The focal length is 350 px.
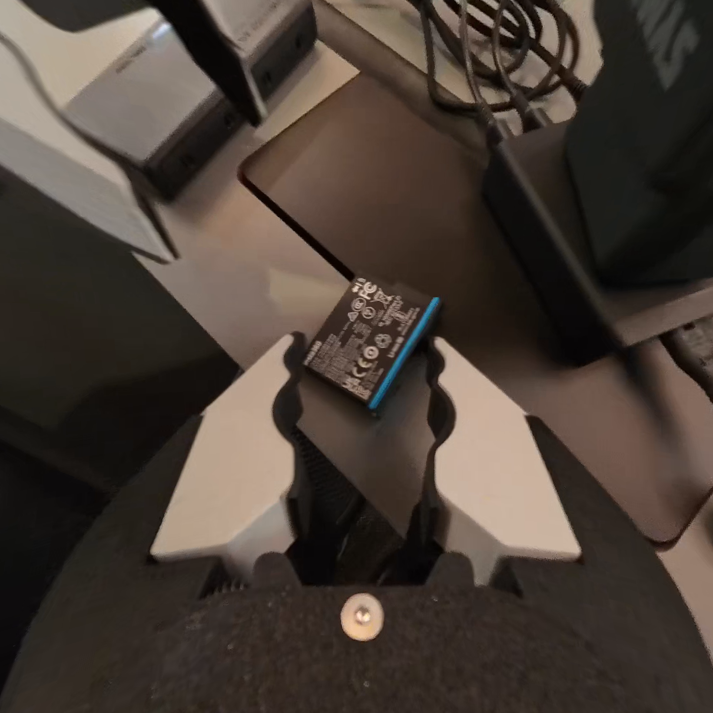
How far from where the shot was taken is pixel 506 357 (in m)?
0.152

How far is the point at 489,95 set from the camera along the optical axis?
197 millimetres

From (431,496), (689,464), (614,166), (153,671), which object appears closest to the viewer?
(153,671)

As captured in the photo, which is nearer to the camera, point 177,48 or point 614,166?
point 614,166

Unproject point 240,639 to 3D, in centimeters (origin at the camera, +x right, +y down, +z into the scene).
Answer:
(-1.5, 3.9, 4.6)

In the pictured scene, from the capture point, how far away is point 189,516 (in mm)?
67

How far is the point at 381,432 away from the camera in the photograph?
14.4cm

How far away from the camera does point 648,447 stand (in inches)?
5.41

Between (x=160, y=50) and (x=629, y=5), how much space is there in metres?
0.197

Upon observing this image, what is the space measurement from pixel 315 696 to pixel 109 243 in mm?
484

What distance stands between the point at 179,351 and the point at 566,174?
0.207m

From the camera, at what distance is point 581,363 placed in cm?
14.7

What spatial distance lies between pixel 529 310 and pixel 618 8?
3.76 inches

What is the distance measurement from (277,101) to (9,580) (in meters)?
0.256

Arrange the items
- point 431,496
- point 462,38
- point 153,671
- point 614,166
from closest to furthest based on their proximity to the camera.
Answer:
1. point 153,671
2. point 431,496
3. point 614,166
4. point 462,38

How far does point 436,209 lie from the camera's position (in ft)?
0.581

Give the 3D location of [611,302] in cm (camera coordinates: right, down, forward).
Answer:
(9.6, -2.0, 12.9)

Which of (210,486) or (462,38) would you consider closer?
(210,486)

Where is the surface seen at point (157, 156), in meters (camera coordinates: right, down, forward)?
(-0.088, -0.088, 0.165)

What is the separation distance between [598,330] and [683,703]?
0.385 ft

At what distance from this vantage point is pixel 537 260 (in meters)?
0.152

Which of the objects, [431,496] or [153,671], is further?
[431,496]

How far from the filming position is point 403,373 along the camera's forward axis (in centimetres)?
15.2
